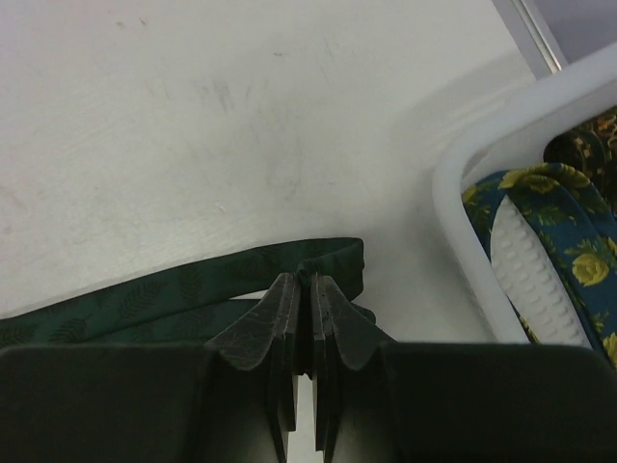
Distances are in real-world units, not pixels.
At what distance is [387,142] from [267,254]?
5.02 inches

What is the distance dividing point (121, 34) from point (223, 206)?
0.15 m

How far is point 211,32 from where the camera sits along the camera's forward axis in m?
0.29

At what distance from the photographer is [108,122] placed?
280 mm

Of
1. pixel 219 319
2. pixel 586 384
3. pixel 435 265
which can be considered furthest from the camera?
pixel 435 265

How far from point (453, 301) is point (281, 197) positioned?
0.15 metres

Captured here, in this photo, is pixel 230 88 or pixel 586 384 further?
pixel 230 88

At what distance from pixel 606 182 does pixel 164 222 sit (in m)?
0.32

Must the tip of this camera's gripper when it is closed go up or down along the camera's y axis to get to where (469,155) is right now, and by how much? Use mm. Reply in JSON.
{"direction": "up", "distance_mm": 56}

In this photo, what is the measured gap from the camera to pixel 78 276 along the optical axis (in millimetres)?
269

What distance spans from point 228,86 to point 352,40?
0.11 m

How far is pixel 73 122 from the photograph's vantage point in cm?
27.8

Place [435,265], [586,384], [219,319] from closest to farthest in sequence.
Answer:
1. [586,384]
2. [219,319]
3. [435,265]

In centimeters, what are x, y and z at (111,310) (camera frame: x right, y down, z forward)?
(-13.8, 5.6, 26.6)

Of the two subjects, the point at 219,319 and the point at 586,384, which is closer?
the point at 586,384

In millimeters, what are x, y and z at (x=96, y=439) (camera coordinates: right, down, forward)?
(-16, 16, 28)

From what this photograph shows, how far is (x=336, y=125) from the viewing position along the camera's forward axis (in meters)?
0.29

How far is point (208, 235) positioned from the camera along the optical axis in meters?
0.28

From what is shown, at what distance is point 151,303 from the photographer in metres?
0.27

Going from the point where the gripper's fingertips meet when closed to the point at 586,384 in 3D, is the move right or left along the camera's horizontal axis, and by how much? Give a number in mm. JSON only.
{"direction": "right", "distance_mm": 26}

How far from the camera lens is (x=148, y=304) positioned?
0.880 feet

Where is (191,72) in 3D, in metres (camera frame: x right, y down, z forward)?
(-0.088, -0.120, 0.289)

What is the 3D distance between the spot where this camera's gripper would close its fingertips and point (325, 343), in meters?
0.07

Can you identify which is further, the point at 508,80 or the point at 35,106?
the point at 508,80

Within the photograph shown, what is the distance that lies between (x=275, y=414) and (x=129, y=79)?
0.975 feet

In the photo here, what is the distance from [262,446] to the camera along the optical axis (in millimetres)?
61

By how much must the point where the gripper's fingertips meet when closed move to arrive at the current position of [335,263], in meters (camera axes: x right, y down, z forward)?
(0.024, 0.005, 0.119)
